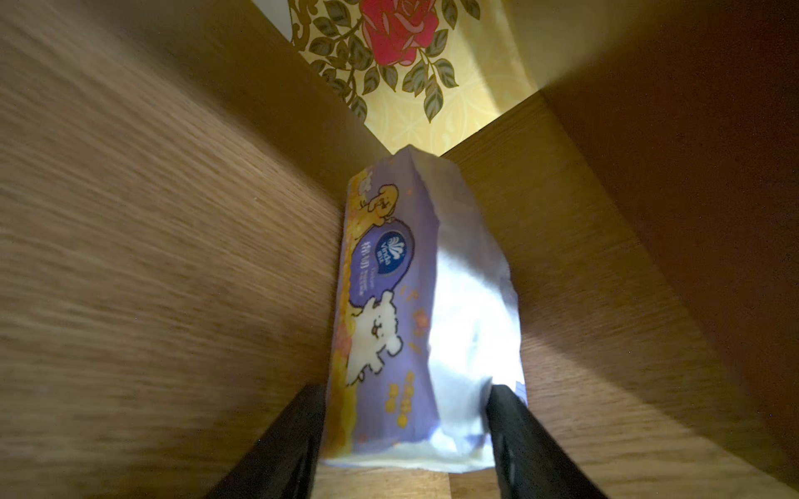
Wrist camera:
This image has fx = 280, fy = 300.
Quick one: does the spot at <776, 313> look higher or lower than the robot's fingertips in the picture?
higher
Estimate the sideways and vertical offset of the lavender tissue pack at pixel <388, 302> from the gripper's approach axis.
0.5cm to the left; 2.2cm up
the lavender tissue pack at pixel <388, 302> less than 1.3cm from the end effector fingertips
no
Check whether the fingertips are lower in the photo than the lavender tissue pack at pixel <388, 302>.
yes
